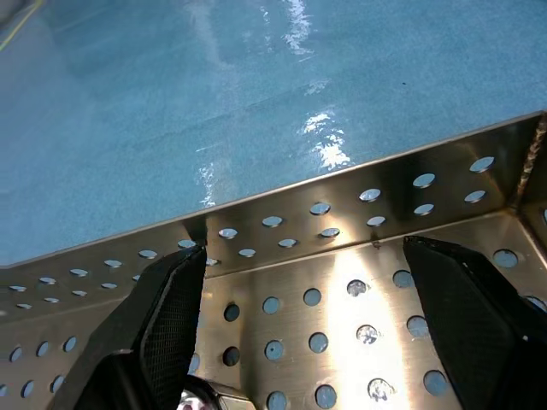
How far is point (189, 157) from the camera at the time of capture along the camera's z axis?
0.185 meters

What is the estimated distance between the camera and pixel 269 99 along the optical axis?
189 millimetres

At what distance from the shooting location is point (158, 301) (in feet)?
0.225

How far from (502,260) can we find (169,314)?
0.338ft

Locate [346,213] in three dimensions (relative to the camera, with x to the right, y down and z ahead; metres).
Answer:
(0.024, 0.002, 0.110)

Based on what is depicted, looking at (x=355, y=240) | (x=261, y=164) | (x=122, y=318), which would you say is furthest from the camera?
(x=261, y=164)

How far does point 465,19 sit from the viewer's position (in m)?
0.170

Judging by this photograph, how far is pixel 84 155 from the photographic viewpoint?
0.726ft

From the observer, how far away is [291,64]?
20.2 cm

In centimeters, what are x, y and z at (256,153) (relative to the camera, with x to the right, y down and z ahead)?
(-0.8, -2.7, 17.0)

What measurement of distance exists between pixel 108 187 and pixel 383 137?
153 mm

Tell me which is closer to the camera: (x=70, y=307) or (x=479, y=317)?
(x=479, y=317)

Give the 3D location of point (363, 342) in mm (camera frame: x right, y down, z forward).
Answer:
(30, 45, 112)

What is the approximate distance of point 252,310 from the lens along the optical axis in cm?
12.7

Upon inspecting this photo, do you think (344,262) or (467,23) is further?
(467,23)

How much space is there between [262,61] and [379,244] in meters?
0.147

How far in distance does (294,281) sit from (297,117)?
0.292 ft

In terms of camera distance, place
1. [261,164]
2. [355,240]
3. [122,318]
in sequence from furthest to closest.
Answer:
[261,164] → [355,240] → [122,318]

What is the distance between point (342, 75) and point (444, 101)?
5.6 centimetres

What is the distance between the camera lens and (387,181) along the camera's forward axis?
10.0 cm

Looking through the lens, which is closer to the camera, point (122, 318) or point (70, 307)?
point (122, 318)

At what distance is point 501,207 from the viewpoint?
116 mm

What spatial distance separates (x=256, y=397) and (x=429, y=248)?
7.4 centimetres
